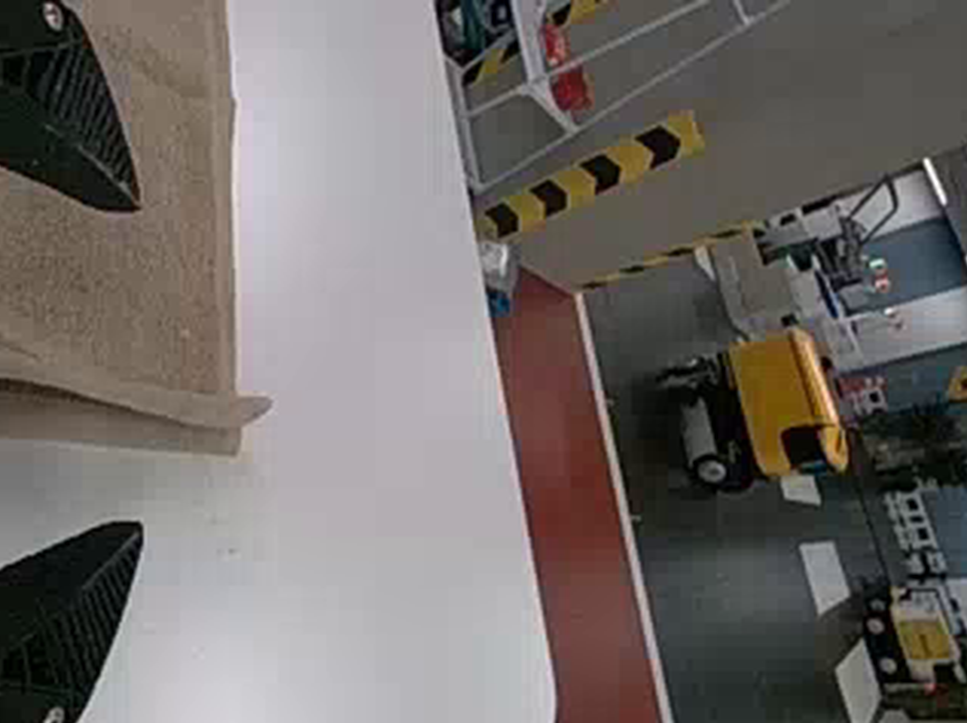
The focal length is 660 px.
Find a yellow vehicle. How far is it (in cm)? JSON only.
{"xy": [758, 404], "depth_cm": 351.3}
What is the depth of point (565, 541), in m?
2.31
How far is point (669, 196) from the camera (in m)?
2.25
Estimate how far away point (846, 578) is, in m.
6.89
